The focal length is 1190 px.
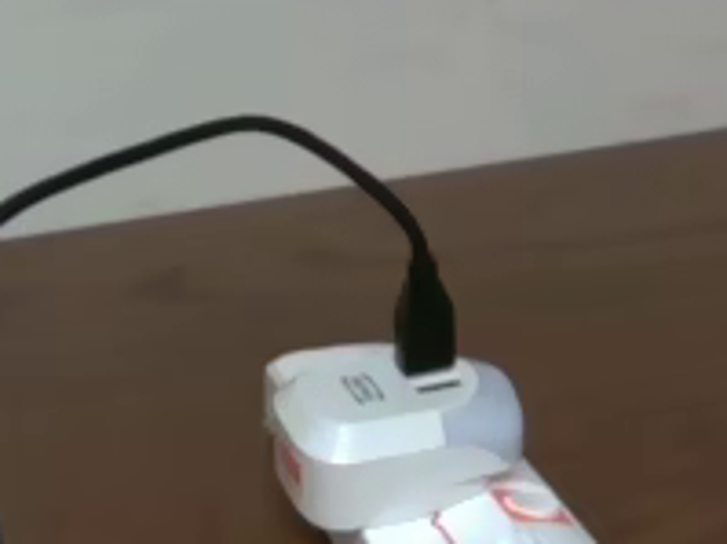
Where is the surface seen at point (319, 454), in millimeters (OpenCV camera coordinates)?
(-13, 52, 346)

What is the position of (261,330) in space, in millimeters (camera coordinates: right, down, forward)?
(-44, 25, 511)

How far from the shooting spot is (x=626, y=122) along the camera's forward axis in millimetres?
713

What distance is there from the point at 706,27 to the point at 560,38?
81mm

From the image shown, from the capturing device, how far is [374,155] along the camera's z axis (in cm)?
66.7

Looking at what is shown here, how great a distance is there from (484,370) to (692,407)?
0.127m

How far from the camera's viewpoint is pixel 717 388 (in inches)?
19.02

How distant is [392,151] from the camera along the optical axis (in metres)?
0.670

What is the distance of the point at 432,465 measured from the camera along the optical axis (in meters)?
0.355

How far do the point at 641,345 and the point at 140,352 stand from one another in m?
0.199

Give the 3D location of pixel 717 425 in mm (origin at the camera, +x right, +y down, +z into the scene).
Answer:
(121, 56, 462)

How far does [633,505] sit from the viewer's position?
1.367ft

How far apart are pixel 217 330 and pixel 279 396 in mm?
149

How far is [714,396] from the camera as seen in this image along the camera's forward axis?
47.8 cm

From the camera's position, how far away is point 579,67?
0.688 meters

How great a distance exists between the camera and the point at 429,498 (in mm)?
360

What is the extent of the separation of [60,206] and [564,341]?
263 millimetres
